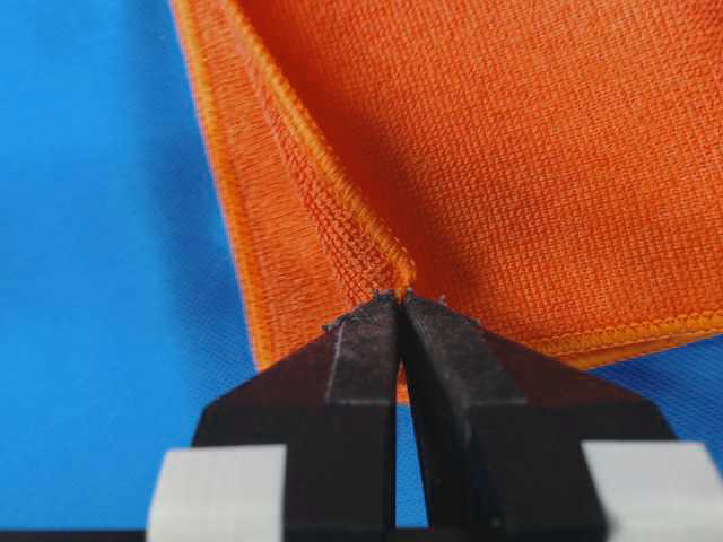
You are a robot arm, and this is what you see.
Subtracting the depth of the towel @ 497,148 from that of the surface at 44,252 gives 0.040m.
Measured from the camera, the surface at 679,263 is 0.172m away.
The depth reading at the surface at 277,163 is 0.194m.
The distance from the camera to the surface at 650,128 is 0.176m.
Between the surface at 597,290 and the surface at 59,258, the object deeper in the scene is the surface at 59,258.
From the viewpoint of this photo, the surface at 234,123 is 0.197m away.
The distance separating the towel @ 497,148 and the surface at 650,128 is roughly 0.036m.
